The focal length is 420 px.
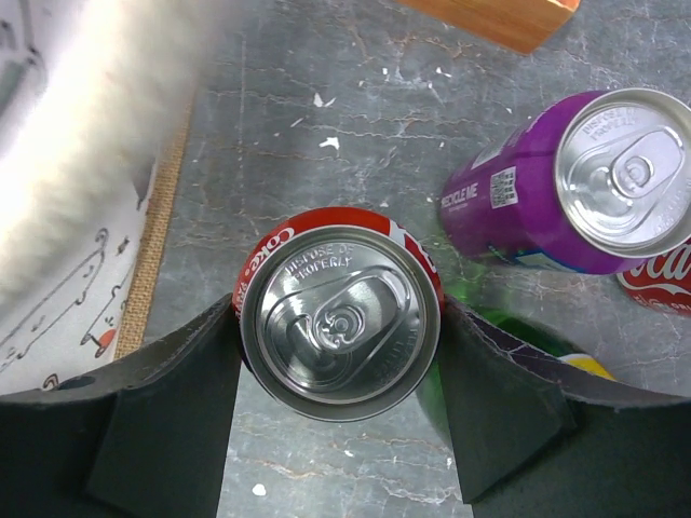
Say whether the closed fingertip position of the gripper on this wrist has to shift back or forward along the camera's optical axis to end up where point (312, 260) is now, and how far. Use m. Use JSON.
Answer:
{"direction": "back", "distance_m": 0.030}

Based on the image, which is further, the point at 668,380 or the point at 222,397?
the point at 668,380

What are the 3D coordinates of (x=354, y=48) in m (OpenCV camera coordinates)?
(0.005, -0.121, 0.239)

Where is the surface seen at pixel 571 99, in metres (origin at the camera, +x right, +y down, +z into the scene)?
(0.077, -0.054, 0.141)

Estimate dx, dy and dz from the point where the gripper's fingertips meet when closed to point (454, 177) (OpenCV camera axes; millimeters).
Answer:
(59, -61, 74)

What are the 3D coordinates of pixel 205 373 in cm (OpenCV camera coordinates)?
(-3.3, 2.7, 10.1)

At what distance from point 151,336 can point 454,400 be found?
0.587 feet

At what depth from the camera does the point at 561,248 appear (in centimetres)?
14.0

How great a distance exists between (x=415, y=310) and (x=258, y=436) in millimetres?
162

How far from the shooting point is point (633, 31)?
0.25 m

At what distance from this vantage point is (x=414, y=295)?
12.0 centimetres

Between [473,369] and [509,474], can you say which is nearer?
[509,474]

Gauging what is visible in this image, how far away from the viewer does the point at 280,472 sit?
0.24m

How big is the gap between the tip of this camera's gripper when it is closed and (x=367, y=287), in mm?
33

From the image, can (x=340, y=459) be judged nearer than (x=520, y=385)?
No

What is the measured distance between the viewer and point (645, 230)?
13.3 cm

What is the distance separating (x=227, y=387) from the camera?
0.388 feet

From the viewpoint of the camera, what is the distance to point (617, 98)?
0.13 metres

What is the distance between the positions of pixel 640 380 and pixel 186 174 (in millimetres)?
294

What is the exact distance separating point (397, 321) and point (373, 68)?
17.5 cm

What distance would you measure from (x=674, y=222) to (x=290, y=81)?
192 mm

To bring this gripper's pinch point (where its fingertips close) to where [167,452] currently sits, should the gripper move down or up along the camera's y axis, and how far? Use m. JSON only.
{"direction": "down", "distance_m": 0.020}

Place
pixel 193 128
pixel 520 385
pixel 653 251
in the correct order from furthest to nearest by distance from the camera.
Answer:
pixel 193 128
pixel 653 251
pixel 520 385

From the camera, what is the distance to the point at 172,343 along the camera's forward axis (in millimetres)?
99

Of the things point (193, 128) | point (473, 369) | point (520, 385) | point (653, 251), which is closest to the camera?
point (520, 385)

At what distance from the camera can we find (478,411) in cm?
9.8

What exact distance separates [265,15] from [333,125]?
73 mm
